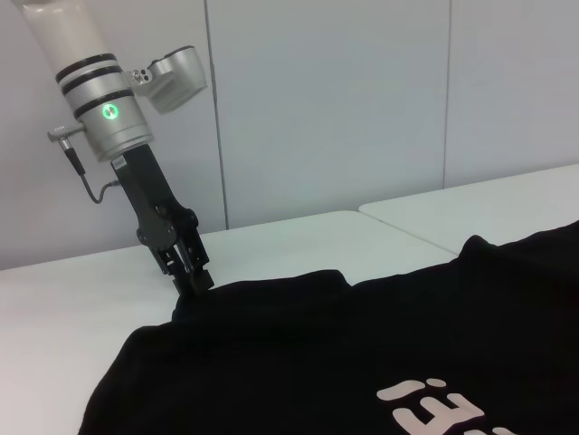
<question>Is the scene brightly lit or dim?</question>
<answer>Brightly lit</answer>
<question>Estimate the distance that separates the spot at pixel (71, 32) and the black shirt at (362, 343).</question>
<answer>14.1 in</answer>
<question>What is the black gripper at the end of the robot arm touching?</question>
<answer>It is touching the edge of the black fabric on the table.</answer>
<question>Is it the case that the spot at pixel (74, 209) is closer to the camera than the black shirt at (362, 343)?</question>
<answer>no</answer>
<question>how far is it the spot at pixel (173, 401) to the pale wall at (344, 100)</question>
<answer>22.6 in</answer>
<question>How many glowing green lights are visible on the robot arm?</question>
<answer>One</answer>
